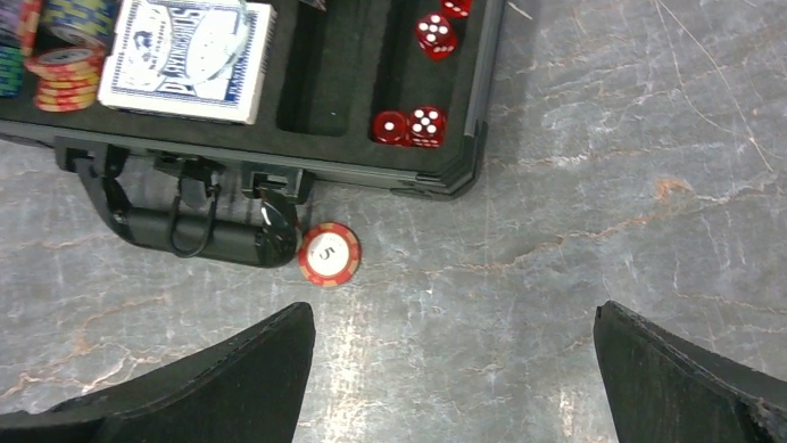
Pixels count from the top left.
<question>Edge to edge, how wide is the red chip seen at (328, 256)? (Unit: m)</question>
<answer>0.040</answer>
